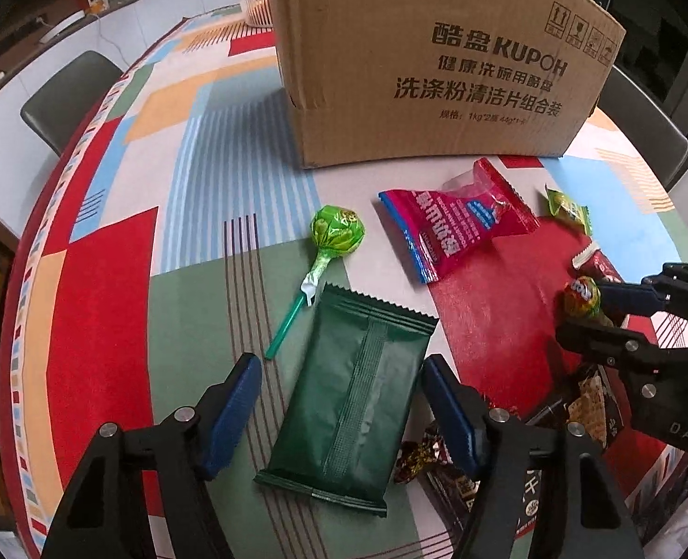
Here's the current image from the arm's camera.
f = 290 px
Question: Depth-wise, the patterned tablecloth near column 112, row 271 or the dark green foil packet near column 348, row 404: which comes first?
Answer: the dark green foil packet

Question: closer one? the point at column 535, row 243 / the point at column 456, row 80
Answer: the point at column 456, row 80

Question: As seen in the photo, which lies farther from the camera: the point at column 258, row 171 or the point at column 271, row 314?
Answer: the point at column 258, row 171

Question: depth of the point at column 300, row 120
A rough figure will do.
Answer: 13 cm

